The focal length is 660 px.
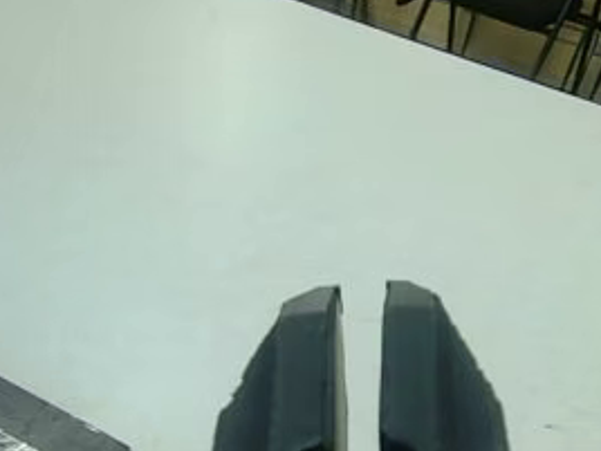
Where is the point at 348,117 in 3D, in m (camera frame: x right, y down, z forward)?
(0.035, -0.076, 0.492)

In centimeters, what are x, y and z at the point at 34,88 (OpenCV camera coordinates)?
(-16.9, -8.5, 46.0)

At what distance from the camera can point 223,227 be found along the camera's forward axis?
0.35 meters

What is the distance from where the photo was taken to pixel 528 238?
15.13 inches

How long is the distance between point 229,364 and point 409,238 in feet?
0.46

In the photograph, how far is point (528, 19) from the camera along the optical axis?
6.928 ft

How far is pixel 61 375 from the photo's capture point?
0.26 m

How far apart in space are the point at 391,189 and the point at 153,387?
0.21 m

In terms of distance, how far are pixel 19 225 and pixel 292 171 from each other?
15.6 cm

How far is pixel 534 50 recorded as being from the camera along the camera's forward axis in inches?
97.97

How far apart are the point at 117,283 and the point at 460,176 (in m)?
0.24

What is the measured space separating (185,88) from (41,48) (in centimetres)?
11.1

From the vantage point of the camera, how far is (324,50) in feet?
1.96

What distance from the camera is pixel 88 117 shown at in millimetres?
436

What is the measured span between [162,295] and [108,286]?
0.02 metres

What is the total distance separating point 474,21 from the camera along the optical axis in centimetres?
259.5

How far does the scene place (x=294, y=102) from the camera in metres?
0.50

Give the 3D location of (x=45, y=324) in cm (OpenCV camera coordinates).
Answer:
(-10.4, 4.1, 28.0)
